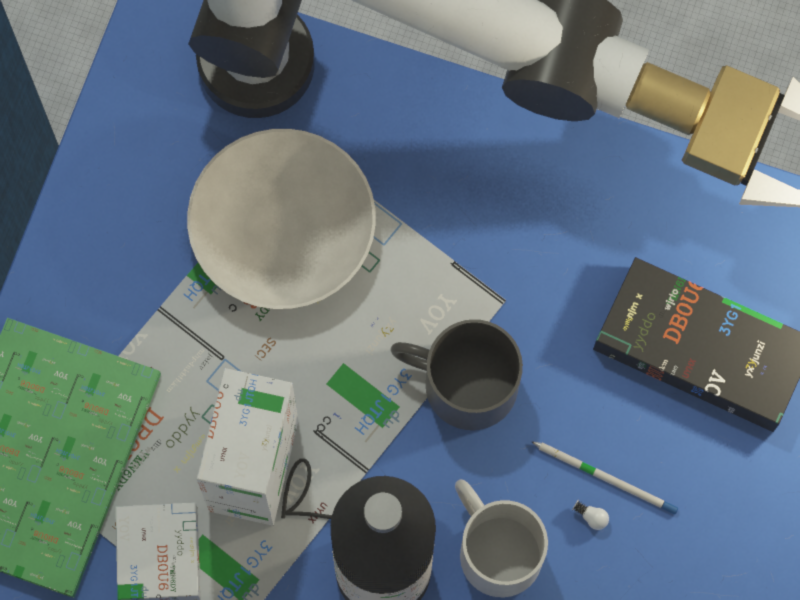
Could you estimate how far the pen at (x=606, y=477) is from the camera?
7.5 feet
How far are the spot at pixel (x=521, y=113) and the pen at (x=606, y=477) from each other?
1.2 feet
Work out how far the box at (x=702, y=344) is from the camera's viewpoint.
7.5 feet
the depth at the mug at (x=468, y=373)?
7.6 feet
